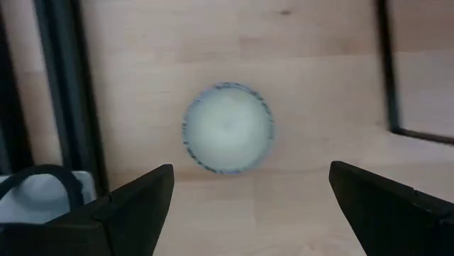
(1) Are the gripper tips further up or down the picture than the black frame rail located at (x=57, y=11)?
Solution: The gripper tips are further down in the picture.
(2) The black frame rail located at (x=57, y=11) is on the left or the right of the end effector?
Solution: Hmm, left.
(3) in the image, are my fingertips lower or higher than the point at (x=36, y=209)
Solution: In the image, the fingertips appear higher than the point at (x=36, y=209).
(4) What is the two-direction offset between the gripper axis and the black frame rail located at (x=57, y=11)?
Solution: It's 0.13 meters left and 0.08 meters up.
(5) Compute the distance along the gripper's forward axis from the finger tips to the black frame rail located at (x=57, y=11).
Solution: Approximately 0.08 meters.
